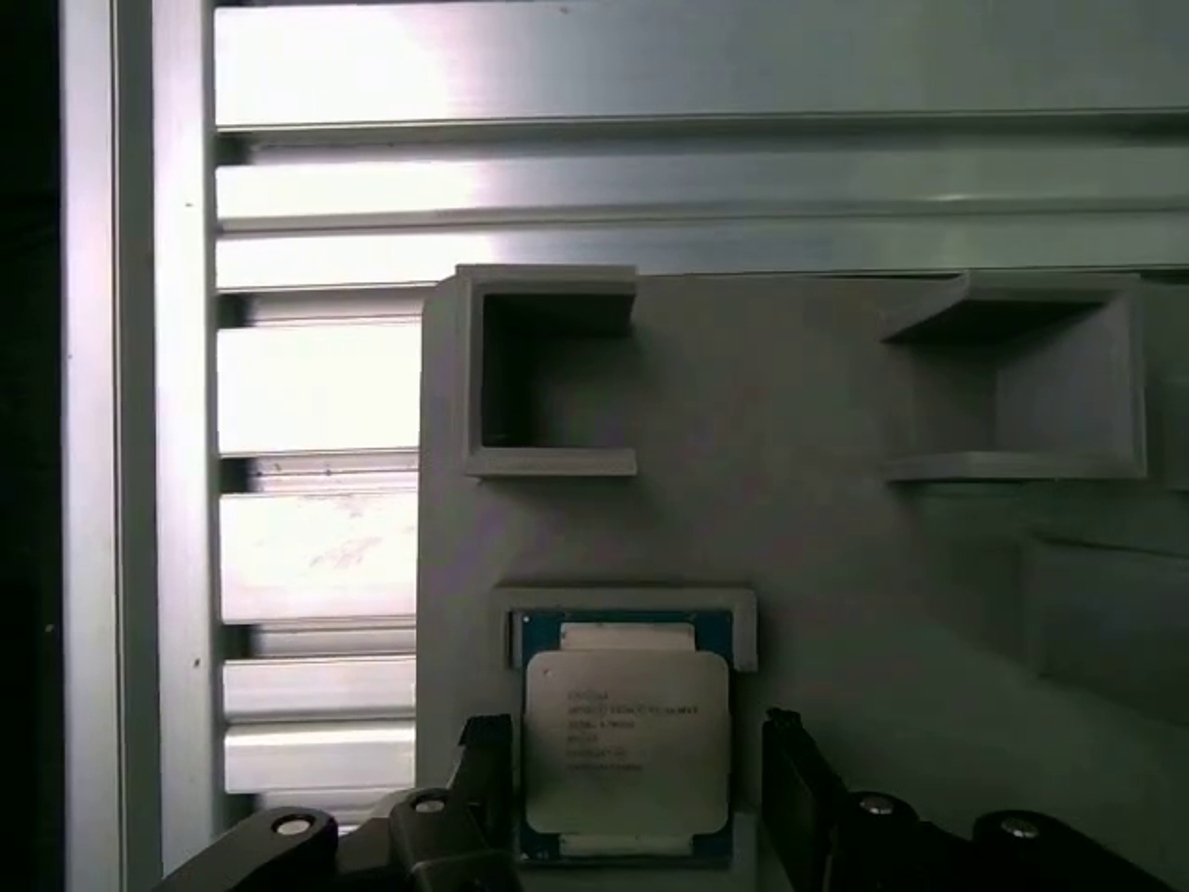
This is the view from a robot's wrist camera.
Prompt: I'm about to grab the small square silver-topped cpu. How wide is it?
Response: 42 millimetres

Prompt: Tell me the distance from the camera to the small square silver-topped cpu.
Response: 154 millimetres

